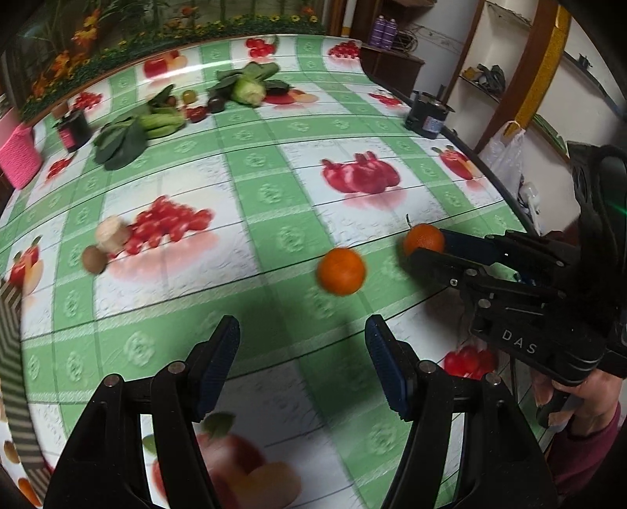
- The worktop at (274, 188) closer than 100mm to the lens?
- No
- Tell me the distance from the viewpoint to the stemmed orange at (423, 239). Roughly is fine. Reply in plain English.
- Its depth is about 154mm.
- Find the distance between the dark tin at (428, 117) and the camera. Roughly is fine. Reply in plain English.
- The depth is 275mm.
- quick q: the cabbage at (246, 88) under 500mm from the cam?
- Yes
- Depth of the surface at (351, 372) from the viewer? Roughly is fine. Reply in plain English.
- Around 134mm.
